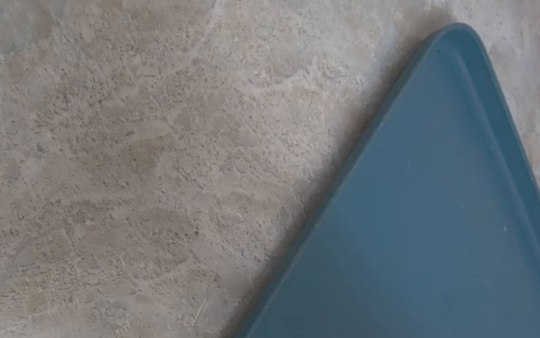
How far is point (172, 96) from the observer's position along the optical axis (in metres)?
0.173

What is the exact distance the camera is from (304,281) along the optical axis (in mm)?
220

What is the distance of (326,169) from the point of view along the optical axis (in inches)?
9.18

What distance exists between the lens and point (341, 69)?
0.775 feet

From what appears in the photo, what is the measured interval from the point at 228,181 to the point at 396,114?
106 millimetres

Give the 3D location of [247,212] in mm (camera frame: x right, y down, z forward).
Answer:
(-11, 18, 201)

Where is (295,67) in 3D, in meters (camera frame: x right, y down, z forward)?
(0.008, -0.041, 0.216)

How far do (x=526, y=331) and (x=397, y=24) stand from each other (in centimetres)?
24.9

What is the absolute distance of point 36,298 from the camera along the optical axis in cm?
13.6

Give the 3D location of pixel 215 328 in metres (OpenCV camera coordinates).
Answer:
(-0.024, 0.066, 0.190)

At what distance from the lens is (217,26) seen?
0.187m

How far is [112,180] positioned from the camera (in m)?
0.156

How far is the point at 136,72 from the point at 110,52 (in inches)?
0.45

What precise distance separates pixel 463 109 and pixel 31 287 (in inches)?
10.14

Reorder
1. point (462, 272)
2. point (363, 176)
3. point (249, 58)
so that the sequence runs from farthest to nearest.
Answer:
1. point (462, 272)
2. point (363, 176)
3. point (249, 58)

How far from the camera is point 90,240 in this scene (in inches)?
5.91

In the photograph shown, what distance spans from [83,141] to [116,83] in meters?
0.024

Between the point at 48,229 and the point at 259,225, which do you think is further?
the point at 259,225

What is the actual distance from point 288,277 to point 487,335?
7.79 inches

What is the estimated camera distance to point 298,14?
8.50 inches

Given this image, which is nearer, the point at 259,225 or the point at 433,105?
the point at 259,225

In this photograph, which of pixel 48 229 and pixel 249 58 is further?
pixel 249 58

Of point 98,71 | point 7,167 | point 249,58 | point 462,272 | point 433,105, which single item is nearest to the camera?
point 7,167
